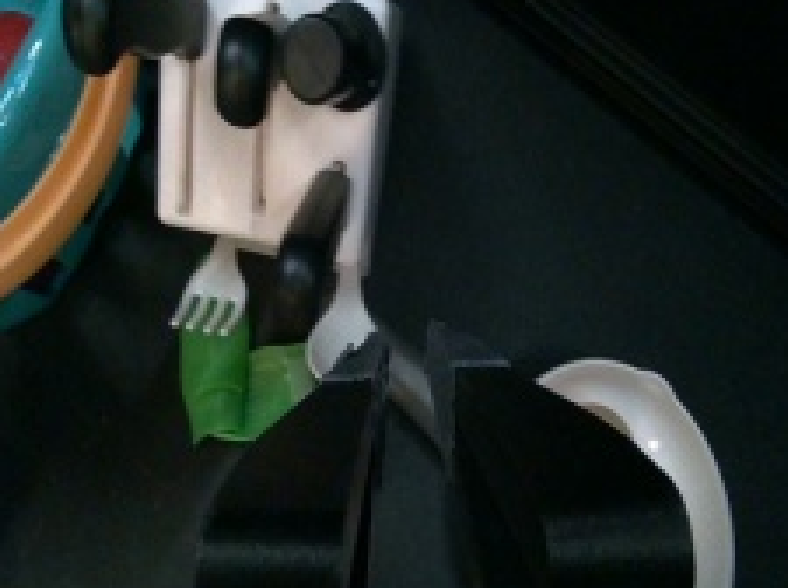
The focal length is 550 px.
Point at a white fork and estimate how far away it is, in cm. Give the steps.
Pixel: (215, 299)
Edge pixels: (189, 278), (244, 301)
Span in the image = √((244 − 189)² + (301 − 278)²) = 60 px
Real span ≈ 3.0 cm
Depth = focal length × real span ÷ span in the image = 550 × 3.0 ÷ 60 = 27.5 cm
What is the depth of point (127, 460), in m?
0.27
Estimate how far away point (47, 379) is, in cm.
28.1
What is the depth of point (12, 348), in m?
0.28
